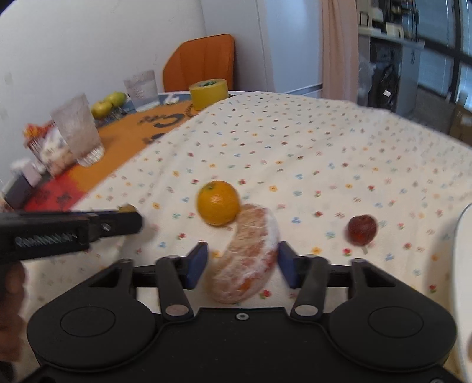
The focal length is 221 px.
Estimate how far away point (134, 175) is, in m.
0.273
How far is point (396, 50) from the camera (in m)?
1.127
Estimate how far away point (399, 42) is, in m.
1.098
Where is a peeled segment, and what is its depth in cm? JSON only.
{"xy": [247, 251], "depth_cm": 15.3}
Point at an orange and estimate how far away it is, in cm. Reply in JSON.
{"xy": [218, 203], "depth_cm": 18.0}
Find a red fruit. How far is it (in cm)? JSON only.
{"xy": [362, 230], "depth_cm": 15.3}
